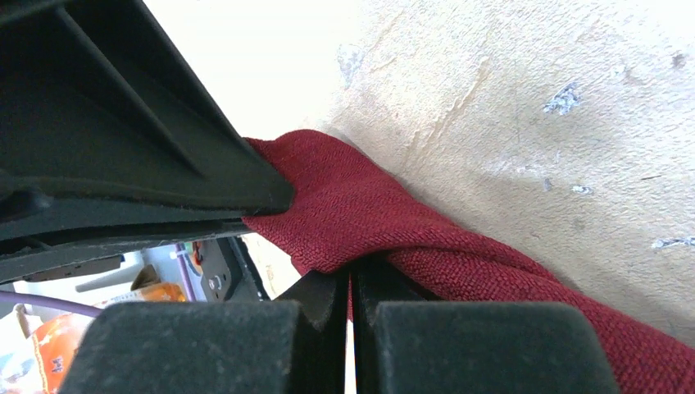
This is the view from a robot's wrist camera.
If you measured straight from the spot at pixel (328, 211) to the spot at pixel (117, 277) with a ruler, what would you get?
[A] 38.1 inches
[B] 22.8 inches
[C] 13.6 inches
B
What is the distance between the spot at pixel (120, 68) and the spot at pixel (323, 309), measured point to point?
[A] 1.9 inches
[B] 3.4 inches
B
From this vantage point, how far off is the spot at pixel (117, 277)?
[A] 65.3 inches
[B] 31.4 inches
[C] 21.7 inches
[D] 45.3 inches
C
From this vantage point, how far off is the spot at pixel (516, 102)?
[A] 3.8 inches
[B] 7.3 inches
A
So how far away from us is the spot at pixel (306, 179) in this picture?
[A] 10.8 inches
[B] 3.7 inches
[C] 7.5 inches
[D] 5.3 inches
D
